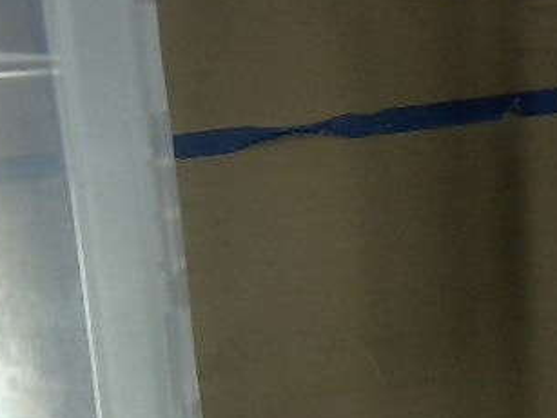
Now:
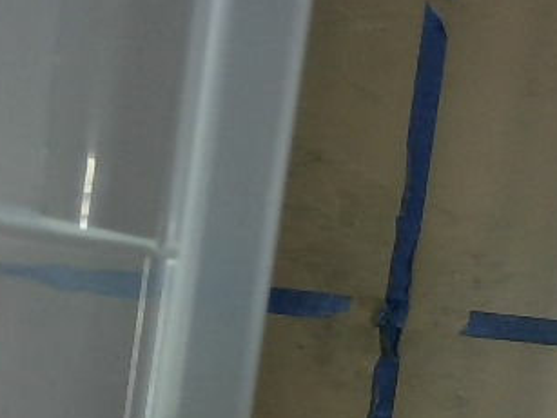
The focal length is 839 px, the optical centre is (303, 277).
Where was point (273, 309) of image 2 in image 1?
[546, 111]
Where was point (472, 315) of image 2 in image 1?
out of view
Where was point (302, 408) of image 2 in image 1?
out of view
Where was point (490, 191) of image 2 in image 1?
out of view
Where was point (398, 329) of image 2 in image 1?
out of view
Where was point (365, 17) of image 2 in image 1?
out of view
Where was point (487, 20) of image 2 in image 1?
out of view
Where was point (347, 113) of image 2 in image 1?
out of view
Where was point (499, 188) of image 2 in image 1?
out of view
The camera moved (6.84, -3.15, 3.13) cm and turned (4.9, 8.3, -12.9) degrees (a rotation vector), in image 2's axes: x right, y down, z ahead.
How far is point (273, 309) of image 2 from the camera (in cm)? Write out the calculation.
In image 1: (546, 111)
Lens distortion: small
Corrected for the turn = (546, 111) rotated by (-4.9, -8.3, 12.9) degrees = (439, 231)
Parallax in x = 439 - 273 = 166 px
Pixels from centre = 439 - 303 = 136 px
Depth = (focal length * move right - pixels from centre * move ahead) / parallax = (839 * 6.84 - 136 * 3.13) / 166 = (5738.76 - 425.68) / 166 = 5313.08 / 166 = 32.0 cm
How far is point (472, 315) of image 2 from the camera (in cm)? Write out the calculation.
In image 1: out of view, so can't triangulate
Estimated depth: about 32.5 cm
